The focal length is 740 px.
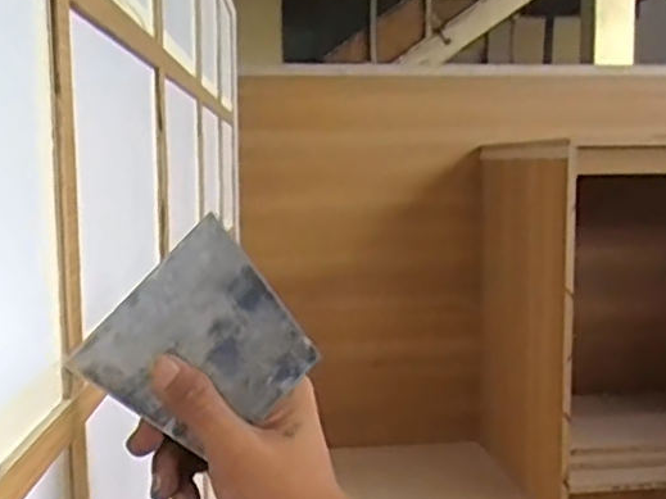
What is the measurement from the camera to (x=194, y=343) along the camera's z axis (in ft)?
1.327

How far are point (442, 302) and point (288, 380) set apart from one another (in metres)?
1.821

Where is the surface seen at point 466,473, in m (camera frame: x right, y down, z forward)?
(0.352, 0.592, 1.961)

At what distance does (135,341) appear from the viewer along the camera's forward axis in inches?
15.94

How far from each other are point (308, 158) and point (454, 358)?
737 mm

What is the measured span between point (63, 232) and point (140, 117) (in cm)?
29.0

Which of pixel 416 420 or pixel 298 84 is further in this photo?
pixel 416 420

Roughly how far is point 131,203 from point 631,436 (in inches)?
63.54

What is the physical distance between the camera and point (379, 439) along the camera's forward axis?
94.75 inches

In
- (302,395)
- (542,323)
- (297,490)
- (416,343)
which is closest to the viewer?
(297,490)

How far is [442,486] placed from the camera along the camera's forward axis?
1.975 meters

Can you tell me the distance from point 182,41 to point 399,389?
1.599 metres

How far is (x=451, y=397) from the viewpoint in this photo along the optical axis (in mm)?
2287

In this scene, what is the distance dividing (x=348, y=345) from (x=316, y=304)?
0.541 ft

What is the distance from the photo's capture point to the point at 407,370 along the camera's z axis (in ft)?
7.569

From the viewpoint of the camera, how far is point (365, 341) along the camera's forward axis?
233.4cm

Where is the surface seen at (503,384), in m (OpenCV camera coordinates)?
(0.468, 0.370, 2.041)

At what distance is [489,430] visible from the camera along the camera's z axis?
7.173 feet

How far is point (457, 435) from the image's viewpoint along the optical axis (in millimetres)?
2323

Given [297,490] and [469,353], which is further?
[469,353]

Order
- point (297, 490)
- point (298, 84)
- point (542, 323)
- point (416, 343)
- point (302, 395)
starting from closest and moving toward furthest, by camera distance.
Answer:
point (297, 490)
point (302, 395)
point (542, 323)
point (298, 84)
point (416, 343)

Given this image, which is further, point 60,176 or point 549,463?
point 549,463

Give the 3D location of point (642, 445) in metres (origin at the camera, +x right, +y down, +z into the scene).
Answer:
(0.769, 0.488, 1.853)
